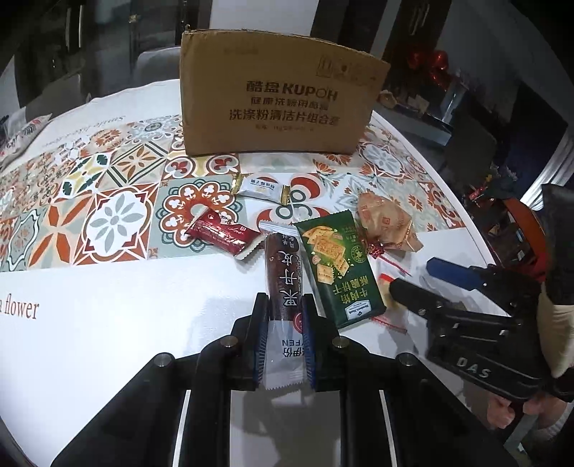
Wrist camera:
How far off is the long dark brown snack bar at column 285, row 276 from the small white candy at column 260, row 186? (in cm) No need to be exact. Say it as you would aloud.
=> Twelve centimetres
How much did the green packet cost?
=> I can't tell its price from the photo.
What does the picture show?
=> A black gripper reaches toward several packaged snacks on a white table with a patterned cloth, with a cardboard box behind them and another robotic gripper on the right.
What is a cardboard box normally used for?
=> Storing or shipping things
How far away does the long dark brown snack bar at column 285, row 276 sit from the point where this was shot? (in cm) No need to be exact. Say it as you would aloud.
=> Thirteen centimetres
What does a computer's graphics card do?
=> It processes and renders the images shown on the screen.
